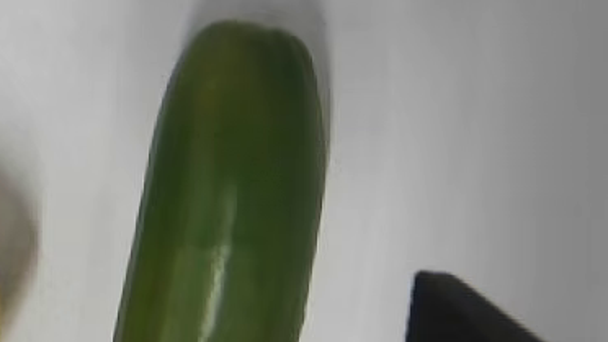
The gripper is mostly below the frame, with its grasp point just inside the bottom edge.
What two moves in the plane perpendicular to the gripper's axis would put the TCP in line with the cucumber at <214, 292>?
0.9 cm right, 3.1 cm down.
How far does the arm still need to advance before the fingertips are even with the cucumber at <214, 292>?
5.7 cm forward.
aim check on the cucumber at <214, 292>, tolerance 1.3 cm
no
